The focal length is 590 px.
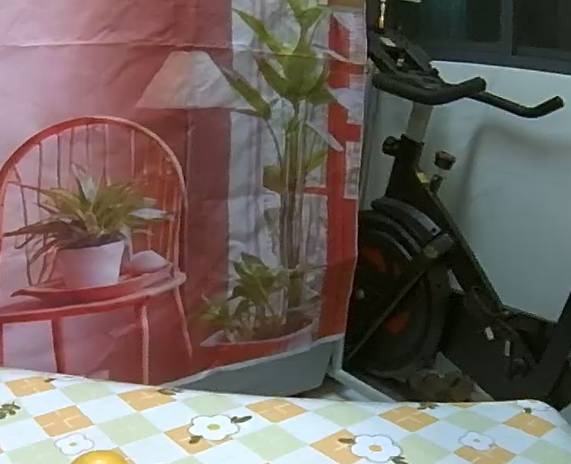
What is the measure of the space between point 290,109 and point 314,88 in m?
0.086

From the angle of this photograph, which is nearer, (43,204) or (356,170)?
(43,204)

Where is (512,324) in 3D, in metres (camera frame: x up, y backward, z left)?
(-0.178, -1.206, -0.494)

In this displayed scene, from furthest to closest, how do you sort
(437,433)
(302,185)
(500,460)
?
(302,185), (437,433), (500,460)

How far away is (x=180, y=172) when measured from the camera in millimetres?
1202

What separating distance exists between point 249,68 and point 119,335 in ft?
2.073

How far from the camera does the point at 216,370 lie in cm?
135.8

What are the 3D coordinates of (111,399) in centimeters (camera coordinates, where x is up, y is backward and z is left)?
(-19.8, -66.9, 20.9)

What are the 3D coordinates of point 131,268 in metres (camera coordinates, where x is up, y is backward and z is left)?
(-0.069, -1.169, 0.309)

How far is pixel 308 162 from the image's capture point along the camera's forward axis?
4.614 feet

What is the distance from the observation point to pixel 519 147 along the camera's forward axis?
155.3 cm

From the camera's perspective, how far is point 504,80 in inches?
61.29

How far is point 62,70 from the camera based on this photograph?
0.995 m

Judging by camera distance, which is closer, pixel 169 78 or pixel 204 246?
pixel 169 78

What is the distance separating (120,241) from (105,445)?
619mm

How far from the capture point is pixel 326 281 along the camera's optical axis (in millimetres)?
1520

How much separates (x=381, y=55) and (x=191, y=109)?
54.0 centimetres

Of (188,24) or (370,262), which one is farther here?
(370,262)

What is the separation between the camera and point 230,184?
128.5cm

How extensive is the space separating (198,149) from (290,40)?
341mm

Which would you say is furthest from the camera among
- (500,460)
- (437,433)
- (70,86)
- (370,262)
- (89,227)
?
(370,262)

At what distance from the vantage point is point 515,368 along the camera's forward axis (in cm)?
128.2

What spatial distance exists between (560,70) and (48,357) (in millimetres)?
1466
